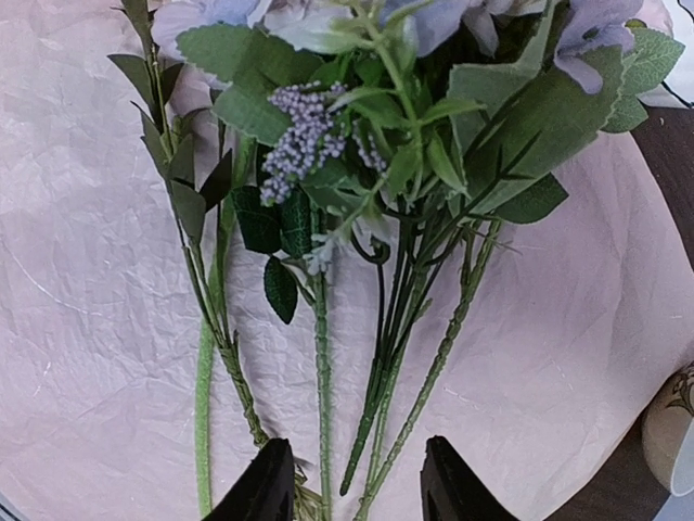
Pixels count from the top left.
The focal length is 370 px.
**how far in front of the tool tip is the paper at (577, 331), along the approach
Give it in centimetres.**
11.2

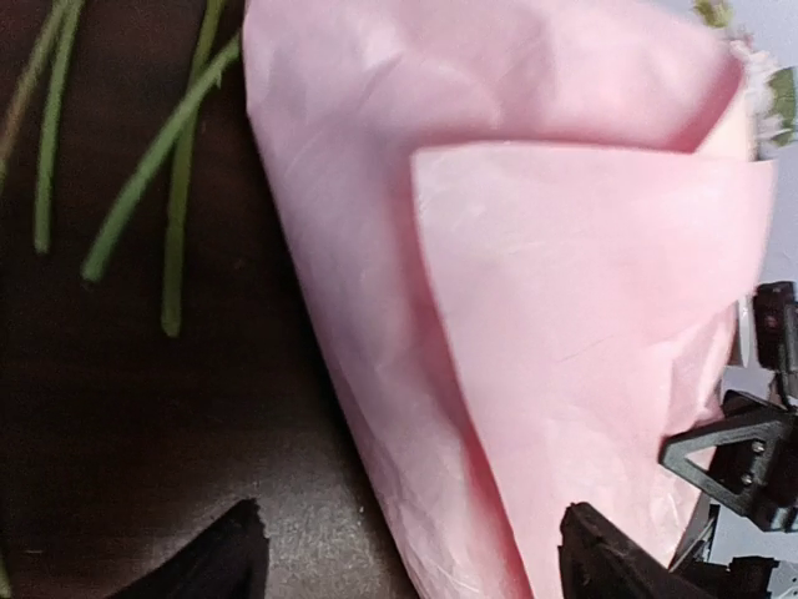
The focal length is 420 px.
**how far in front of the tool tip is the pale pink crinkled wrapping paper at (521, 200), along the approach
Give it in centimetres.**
6.1

